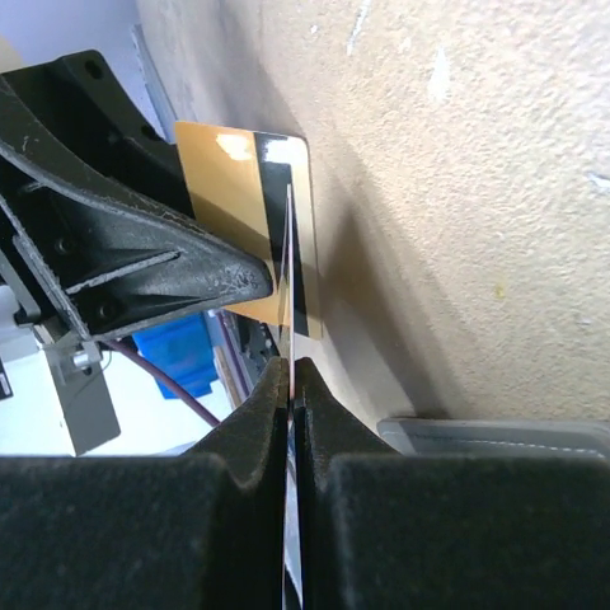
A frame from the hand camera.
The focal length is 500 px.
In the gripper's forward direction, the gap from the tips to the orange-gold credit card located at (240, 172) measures 2 inches.
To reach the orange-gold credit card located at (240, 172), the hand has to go left.
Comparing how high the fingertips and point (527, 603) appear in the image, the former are higher.
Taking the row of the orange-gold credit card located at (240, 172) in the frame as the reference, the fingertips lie below it.
